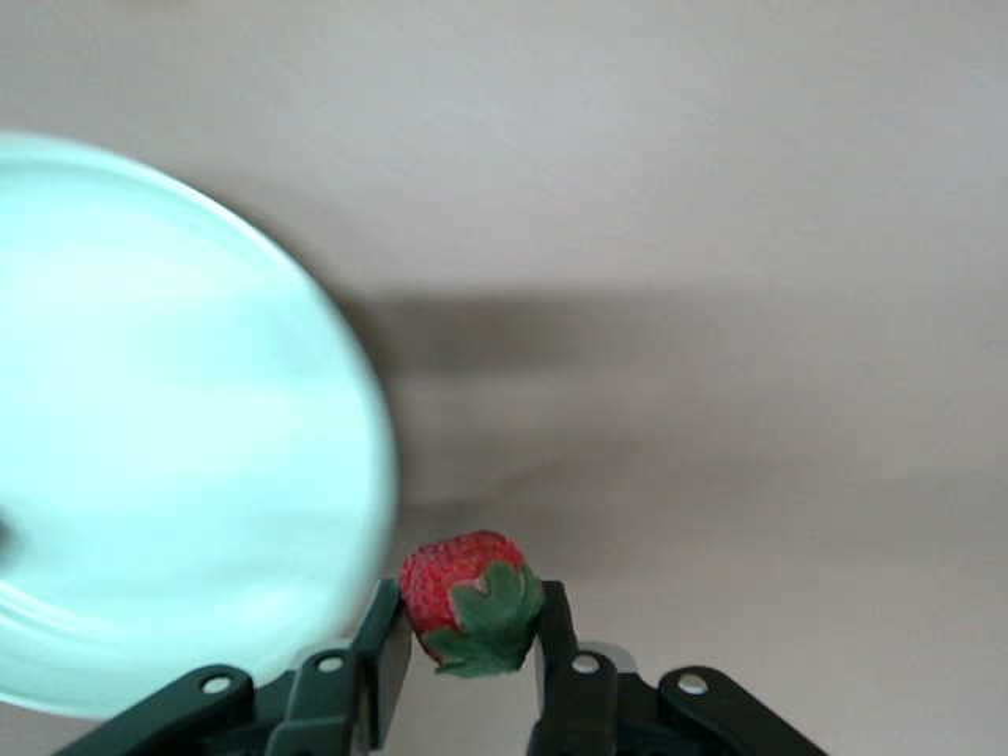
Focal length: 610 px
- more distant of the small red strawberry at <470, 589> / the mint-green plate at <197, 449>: the mint-green plate
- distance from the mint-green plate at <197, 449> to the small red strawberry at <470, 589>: 5.4 in
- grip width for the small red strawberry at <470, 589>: 1.2 in
